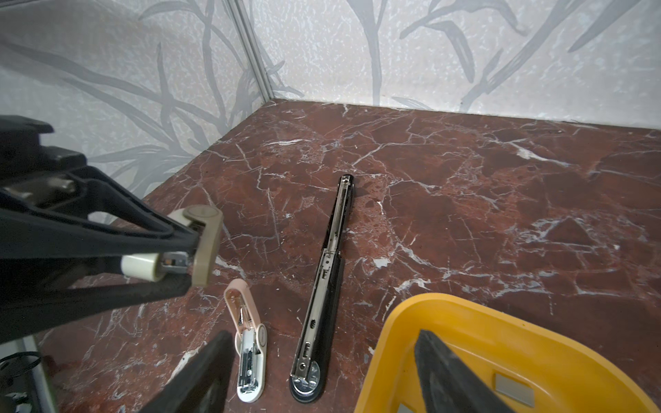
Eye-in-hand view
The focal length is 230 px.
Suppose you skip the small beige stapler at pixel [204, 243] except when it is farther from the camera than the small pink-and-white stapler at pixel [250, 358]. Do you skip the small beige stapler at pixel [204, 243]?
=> yes
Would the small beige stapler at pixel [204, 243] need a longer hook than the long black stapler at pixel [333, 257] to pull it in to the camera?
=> no
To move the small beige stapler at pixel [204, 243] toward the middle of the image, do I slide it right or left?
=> right
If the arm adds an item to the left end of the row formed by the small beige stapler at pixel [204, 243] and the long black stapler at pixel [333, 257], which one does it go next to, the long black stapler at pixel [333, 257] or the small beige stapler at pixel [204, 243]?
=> the small beige stapler
